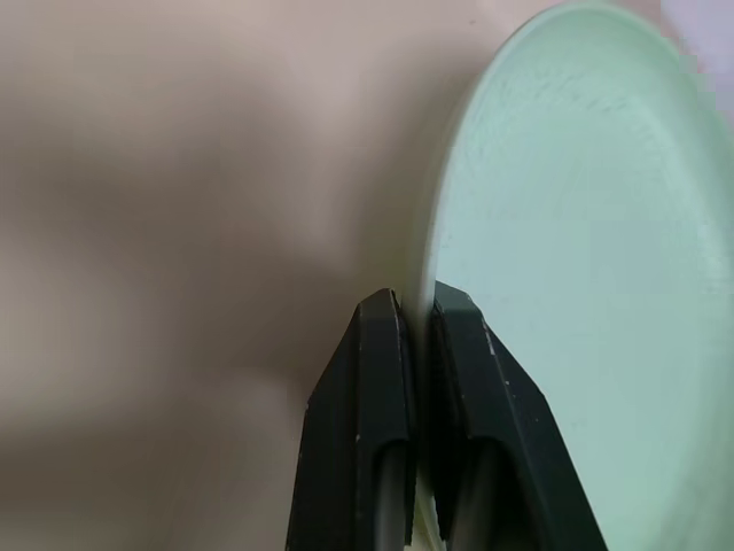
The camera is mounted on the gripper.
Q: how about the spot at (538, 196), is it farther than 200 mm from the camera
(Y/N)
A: N
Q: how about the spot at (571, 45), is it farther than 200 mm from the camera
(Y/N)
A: N
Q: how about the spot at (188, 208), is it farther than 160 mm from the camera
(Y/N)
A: N
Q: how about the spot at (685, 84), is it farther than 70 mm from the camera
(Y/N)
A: Y
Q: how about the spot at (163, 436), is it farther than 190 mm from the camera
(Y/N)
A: N
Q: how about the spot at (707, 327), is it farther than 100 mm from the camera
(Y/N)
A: Y
